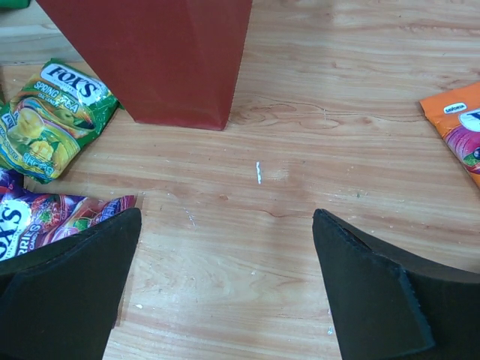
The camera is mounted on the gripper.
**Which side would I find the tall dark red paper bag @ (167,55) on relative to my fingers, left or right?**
The answer is left.

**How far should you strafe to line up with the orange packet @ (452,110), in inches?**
9.4 inches right, more or less.

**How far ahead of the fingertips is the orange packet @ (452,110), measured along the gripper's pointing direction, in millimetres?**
176 millimetres more.

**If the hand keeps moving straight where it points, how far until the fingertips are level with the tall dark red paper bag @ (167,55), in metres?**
0.141 metres in the pointing direction.

